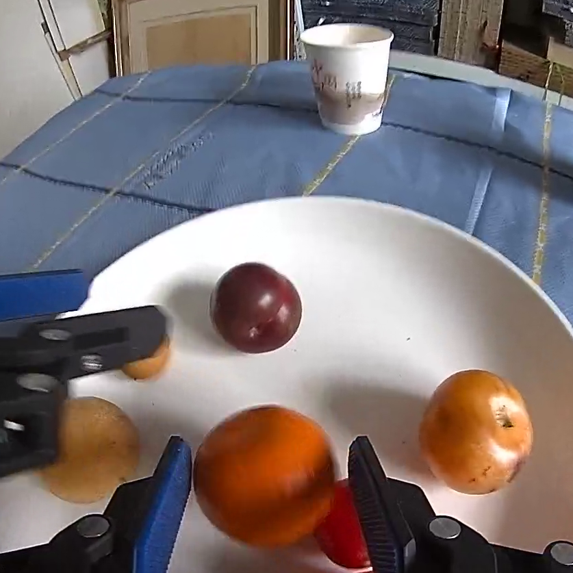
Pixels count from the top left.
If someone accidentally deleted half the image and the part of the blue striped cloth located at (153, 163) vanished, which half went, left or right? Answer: left
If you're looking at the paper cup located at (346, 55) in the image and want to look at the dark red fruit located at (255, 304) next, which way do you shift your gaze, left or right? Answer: left
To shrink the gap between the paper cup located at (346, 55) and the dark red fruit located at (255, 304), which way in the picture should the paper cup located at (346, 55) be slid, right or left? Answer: left
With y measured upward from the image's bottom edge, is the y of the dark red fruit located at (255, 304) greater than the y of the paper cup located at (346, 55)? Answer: no
